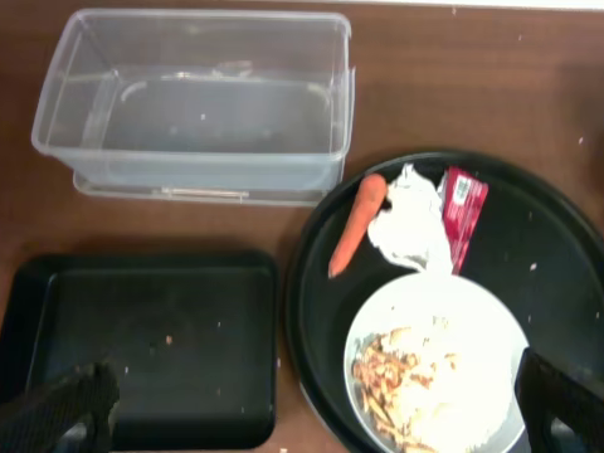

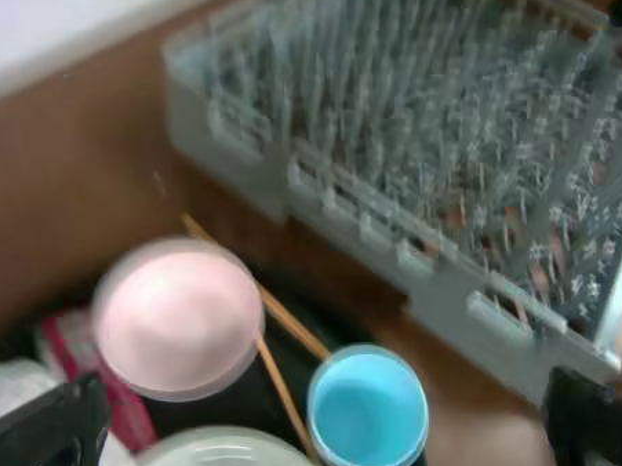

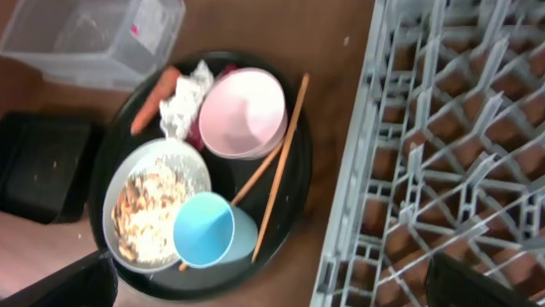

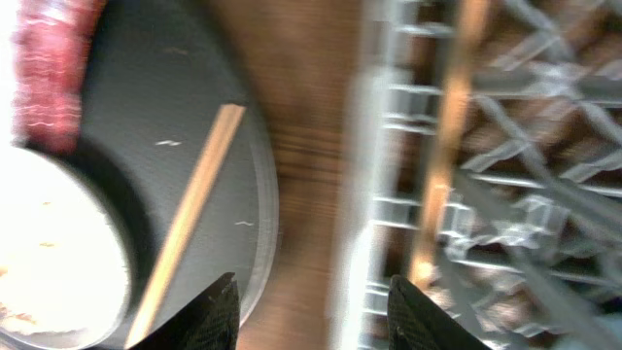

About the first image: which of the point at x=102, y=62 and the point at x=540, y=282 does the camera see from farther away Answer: The point at x=102, y=62.
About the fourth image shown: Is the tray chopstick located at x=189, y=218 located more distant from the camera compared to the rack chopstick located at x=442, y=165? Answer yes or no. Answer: Yes.
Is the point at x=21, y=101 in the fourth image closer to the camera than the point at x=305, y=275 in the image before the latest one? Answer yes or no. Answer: Yes.
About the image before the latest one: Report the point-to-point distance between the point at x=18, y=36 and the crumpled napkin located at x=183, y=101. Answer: Approx. 0.407 m.
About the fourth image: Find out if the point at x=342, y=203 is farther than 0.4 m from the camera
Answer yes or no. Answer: No.
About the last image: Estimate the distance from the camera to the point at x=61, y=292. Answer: Approx. 0.271 m.
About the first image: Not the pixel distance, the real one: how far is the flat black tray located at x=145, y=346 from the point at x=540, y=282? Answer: Approx. 0.436 m.
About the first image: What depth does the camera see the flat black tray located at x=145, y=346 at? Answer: Approx. 0.440 m.
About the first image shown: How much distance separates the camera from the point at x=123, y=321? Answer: Approx. 0.450 m.
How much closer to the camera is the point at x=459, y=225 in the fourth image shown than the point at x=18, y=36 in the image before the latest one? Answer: 0.413 m.
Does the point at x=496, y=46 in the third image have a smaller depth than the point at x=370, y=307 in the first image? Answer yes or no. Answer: Yes.
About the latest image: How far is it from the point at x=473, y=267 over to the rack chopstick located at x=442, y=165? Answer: Approx. 0.073 m.
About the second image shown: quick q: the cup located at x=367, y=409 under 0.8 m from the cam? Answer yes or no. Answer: Yes.
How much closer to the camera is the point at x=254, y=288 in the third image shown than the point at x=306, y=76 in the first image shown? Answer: 0.160 m.
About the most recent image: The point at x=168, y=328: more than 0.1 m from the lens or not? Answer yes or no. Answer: No.
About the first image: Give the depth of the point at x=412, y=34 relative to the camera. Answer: Approx. 0.582 m.
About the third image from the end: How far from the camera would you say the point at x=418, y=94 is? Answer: Approx. 0.576 m.
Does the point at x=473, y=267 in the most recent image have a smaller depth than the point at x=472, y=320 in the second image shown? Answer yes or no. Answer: Yes.
